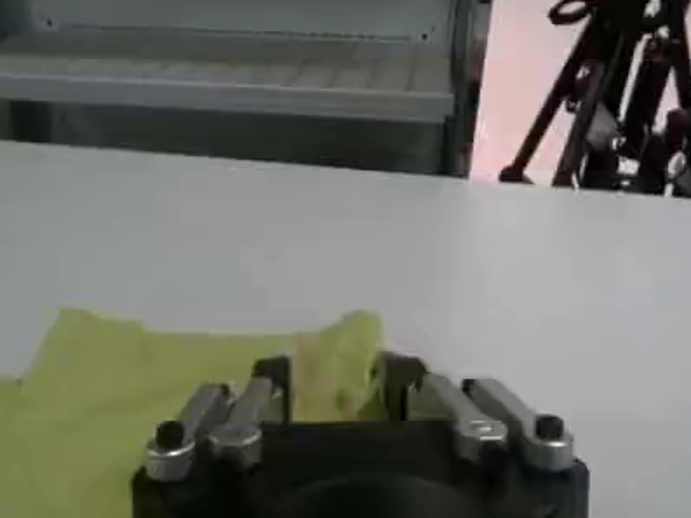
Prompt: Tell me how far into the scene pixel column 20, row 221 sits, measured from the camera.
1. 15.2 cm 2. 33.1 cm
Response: 2

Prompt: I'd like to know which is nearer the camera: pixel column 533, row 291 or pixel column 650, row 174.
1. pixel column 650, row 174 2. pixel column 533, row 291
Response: 2

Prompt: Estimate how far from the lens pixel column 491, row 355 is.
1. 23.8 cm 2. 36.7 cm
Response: 1

